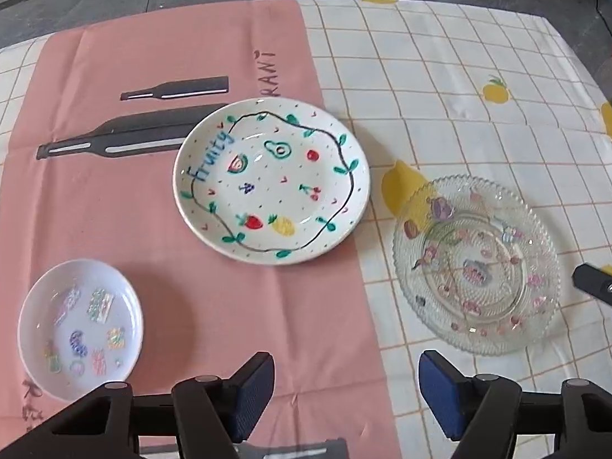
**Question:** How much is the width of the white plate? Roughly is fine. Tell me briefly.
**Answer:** The white plate measures 147 mm across.

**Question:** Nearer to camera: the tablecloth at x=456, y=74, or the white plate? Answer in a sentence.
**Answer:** Between the tablecloth and the white plate, the one closer to the camera is the white plate.

